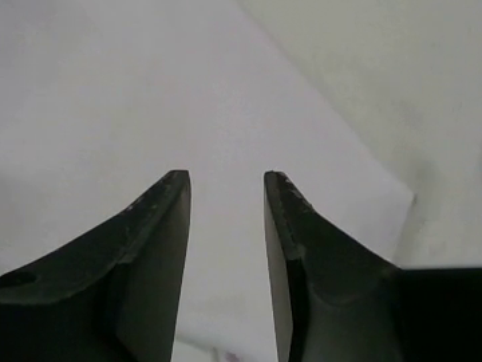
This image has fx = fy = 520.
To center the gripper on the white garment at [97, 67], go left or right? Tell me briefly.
Looks like left.

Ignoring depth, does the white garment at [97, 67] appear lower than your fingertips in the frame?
No.

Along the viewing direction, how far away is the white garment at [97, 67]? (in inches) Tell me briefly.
Looks like 8.5 inches.

